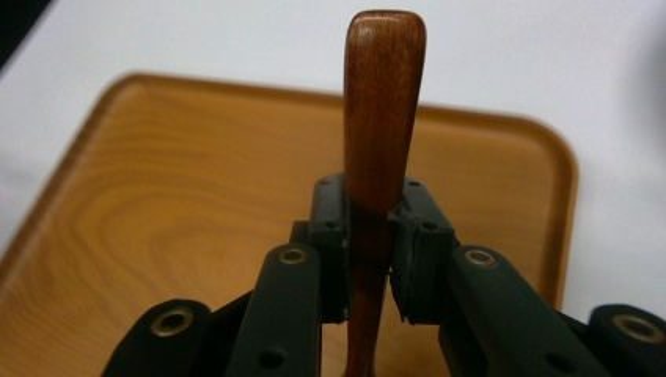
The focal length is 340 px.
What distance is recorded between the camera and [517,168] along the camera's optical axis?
7.66 inches

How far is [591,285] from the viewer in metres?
0.17

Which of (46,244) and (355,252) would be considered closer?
(355,252)

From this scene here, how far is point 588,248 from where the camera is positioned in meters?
0.17

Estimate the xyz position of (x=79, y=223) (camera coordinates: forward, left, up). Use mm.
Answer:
(278, 207, -29)

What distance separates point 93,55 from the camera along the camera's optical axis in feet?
1.22

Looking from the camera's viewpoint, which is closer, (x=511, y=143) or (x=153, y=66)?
(x=511, y=143)

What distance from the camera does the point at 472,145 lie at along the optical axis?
0.21 meters

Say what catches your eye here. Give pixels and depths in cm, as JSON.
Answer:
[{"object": "tray", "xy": [156, 195], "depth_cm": 26.5}]

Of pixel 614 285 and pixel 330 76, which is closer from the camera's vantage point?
pixel 614 285

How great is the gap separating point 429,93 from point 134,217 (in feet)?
0.78

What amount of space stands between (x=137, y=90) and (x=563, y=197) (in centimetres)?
34.9

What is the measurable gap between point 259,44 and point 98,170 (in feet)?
0.59

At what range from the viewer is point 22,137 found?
350mm

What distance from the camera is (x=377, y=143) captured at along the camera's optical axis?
7.4 cm

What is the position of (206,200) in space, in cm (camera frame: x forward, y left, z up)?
(25.0, 9.2, -0.9)

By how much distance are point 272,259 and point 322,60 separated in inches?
9.20

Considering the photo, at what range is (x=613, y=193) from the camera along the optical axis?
0.586 ft
